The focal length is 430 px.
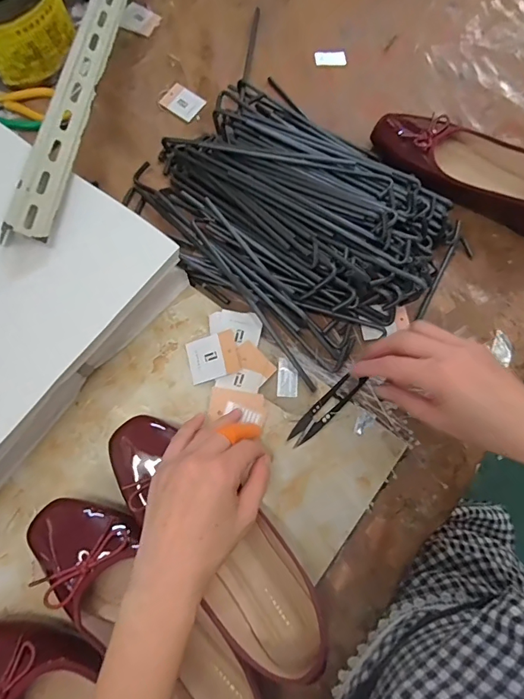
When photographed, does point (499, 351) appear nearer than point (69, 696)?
No

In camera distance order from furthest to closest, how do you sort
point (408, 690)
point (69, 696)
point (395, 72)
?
point (395, 72) > point (69, 696) > point (408, 690)

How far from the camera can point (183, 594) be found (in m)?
0.283

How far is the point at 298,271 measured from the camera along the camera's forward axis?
43.0 cm

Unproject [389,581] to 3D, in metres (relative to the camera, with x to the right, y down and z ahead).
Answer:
(0.115, 0.210, 0.384)

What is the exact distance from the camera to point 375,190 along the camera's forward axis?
1.492 feet

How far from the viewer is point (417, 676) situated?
263 millimetres

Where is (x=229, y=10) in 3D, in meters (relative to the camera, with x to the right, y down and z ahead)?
(-0.043, -0.454, 0.570)

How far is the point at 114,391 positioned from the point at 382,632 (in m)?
0.332

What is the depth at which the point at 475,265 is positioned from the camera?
1.581 ft

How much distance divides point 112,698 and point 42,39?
629mm

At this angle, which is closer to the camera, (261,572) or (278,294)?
(261,572)

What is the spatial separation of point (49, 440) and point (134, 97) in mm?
424

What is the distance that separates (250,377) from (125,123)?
0.356 metres

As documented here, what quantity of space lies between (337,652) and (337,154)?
49.3 cm

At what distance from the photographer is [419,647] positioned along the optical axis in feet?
1.067

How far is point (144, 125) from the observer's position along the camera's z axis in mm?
523

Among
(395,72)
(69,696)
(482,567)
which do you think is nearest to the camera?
(69,696)

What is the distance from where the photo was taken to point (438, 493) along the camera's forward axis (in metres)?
0.402

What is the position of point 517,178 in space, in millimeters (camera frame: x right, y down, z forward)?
(297, -199, 496)

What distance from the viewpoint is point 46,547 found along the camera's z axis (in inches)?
13.88

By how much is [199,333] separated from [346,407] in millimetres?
165

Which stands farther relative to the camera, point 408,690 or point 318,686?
point 318,686
